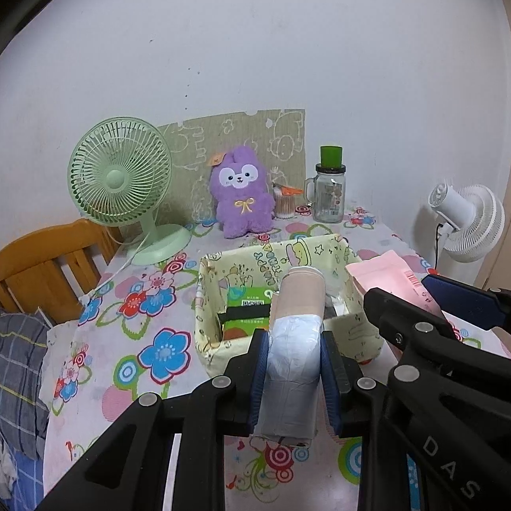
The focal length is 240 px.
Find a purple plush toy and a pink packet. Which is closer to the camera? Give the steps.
Purple plush toy: pixel (238, 181), depth ≈ 51.7 cm
Pink packet: pixel (387, 272), depth ≈ 13.8 cm
Compare the depths: 13.8 < 51.7
Answer: pink packet
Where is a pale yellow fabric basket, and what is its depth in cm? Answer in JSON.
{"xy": [262, 265], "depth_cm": 33.1}
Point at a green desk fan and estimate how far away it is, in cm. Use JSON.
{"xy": [119, 168], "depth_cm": 31.5}
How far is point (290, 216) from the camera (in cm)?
63.0
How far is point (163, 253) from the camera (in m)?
0.489
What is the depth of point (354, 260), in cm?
29.6
